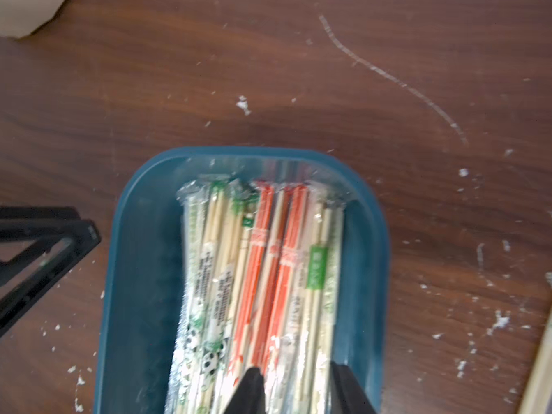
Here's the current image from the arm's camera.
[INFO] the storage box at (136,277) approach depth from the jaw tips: 97 mm
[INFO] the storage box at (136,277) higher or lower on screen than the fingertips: Higher
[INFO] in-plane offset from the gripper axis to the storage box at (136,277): Left: 108 mm, then down: 29 mm
